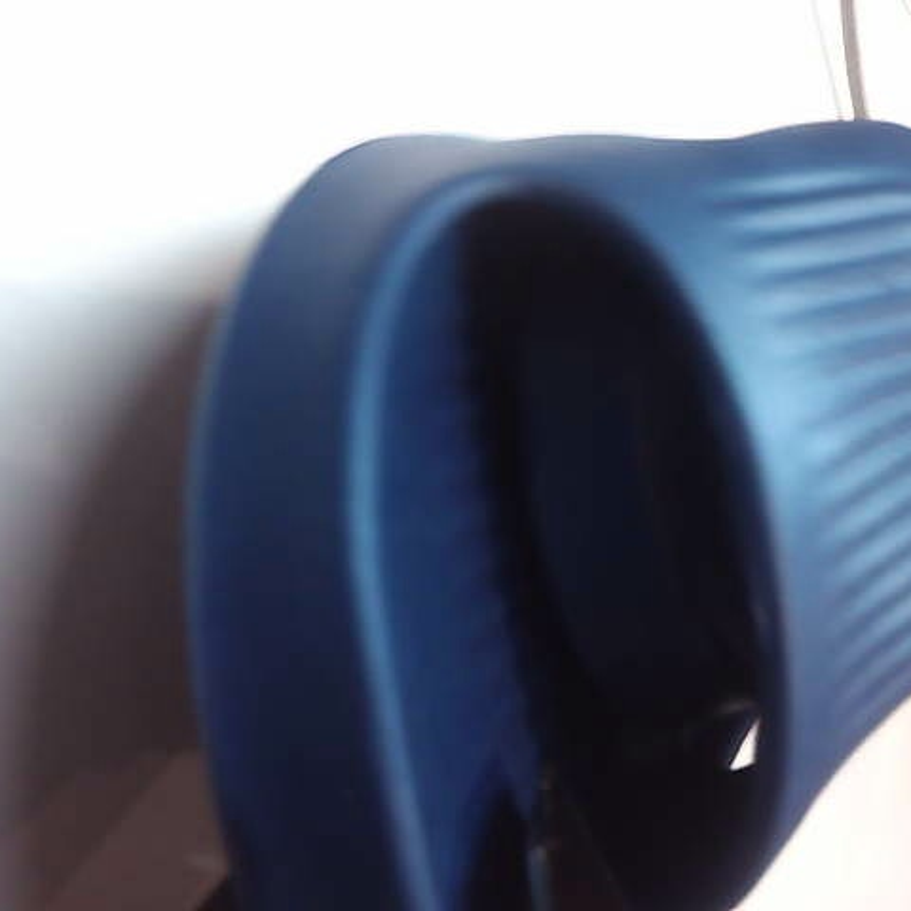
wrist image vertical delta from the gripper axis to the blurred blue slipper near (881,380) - 3.8 cm up
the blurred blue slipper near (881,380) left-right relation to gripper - right
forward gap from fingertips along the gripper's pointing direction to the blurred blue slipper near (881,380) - 2.9 cm
